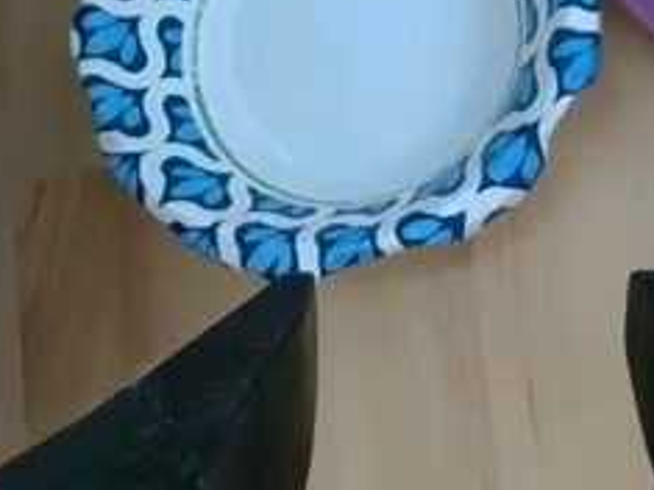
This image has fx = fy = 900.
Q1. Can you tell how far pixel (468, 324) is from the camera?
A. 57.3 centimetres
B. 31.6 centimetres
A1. B

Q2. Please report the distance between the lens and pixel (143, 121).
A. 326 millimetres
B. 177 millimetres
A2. A

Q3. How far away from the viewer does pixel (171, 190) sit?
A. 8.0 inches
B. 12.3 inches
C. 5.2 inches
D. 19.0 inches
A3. B

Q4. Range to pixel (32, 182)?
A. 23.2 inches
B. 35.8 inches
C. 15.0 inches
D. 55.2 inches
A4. C

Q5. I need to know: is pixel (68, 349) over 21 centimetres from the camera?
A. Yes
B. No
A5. A

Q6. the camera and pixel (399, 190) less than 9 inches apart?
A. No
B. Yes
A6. A

